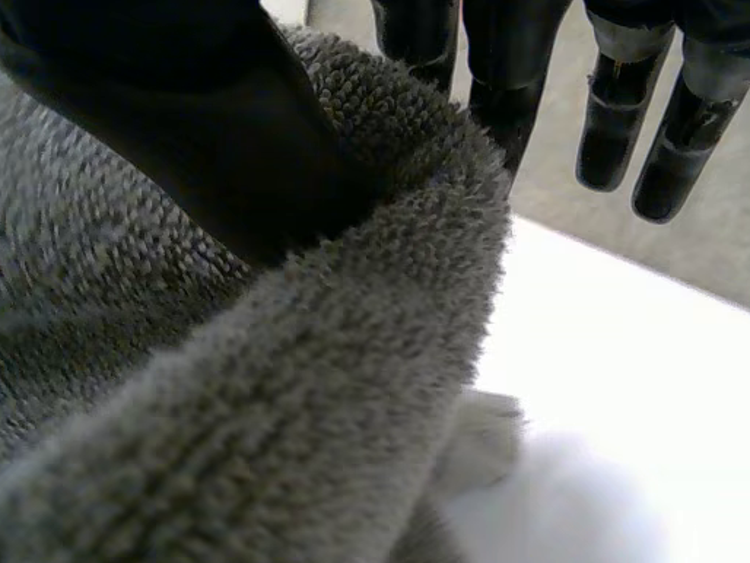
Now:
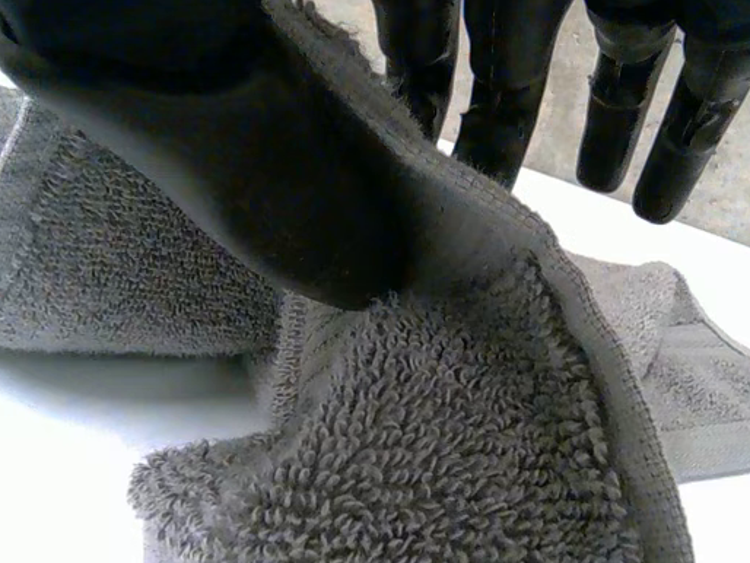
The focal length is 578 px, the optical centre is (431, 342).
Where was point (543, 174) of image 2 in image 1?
[656, 272]
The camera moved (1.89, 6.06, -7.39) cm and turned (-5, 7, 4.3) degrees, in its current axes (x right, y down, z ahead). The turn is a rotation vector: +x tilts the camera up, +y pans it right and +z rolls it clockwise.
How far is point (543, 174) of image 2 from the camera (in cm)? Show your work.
Match in image 1: (656, 272)
Lens distortion: small
Corrected for the turn = (656, 272) rotated by (5, -7, -4.3) degrees = (573, 210)
Parallax in y = 210 - 174 = 36 px
Pixels from centre = 210 - 342 = -132 px
Depth = (focal length * move down - pixels from centre * move ahead) / parallax = (578 * 6.06 - (-132) * (-7.39)) / 36 = (3502.68 - 975.48) / 36 = 2527.2 / 36 = 70.2 cm
